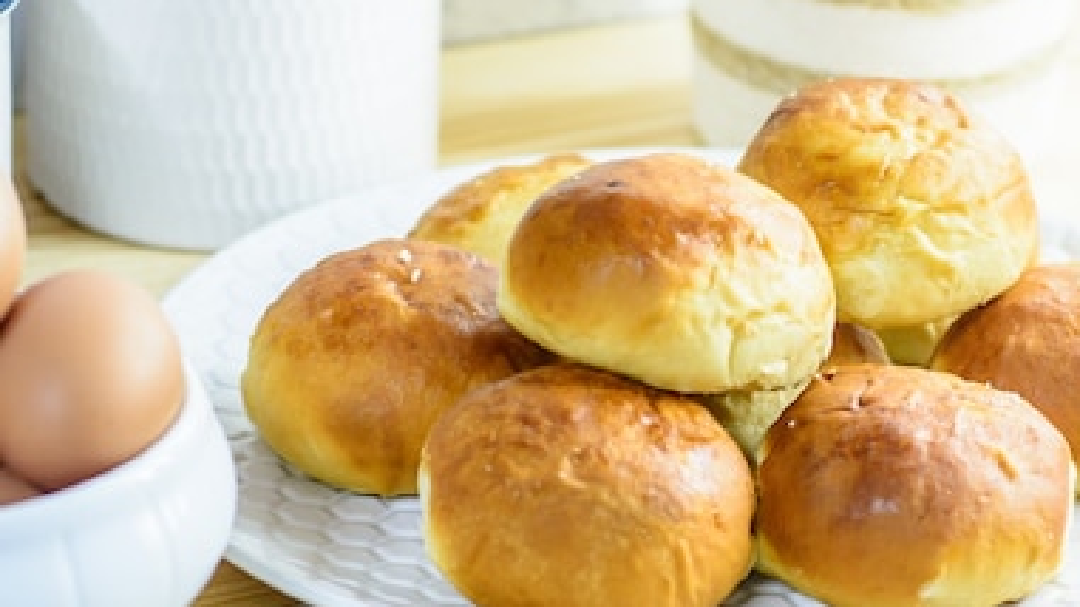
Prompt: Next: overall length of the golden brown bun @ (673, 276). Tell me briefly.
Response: close to 78 mm

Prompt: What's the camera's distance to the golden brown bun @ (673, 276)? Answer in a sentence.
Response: Its depth is about 893 mm.

